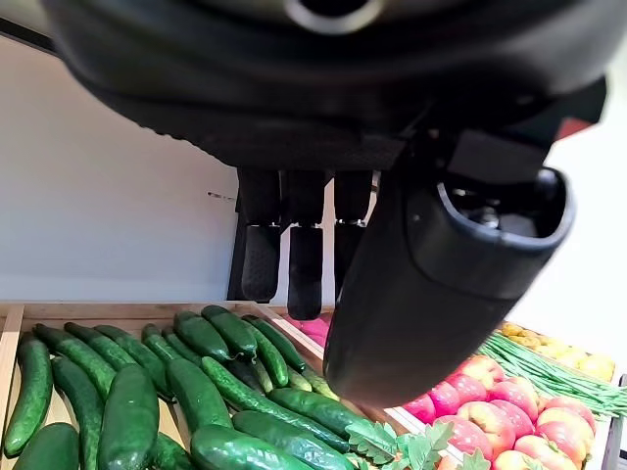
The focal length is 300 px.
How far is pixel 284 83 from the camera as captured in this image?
0.156ft

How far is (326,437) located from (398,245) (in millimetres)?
377

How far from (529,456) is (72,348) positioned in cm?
58.8

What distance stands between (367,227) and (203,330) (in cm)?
48.1

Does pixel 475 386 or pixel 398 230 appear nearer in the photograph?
pixel 398 230

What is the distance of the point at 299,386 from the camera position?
439mm

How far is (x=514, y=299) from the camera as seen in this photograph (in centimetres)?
6.2

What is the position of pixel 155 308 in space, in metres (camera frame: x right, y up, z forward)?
(-0.326, -0.116, 0.558)

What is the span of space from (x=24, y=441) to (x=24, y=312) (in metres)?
0.246

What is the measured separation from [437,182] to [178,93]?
0.048 metres

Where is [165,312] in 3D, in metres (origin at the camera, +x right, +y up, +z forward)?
(-0.313, -0.125, 0.568)

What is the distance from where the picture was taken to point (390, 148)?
6.5 centimetres

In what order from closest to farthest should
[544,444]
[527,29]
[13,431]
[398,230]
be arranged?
[527,29], [398,230], [13,431], [544,444]

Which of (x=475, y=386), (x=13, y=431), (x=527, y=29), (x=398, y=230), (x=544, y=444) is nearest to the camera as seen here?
(x=527, y=29)

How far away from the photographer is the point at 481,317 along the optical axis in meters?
0.065

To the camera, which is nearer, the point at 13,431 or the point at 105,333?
the point at 13,431

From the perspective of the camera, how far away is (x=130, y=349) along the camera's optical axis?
16.86 inches

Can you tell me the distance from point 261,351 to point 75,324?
11.28 inches

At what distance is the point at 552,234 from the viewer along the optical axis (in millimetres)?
55

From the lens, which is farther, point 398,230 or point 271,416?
point 271,416

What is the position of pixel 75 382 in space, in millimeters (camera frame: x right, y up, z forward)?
(-295, -158, 345)

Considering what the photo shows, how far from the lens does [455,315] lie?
6.5 cm

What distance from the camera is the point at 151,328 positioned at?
50.1 cm
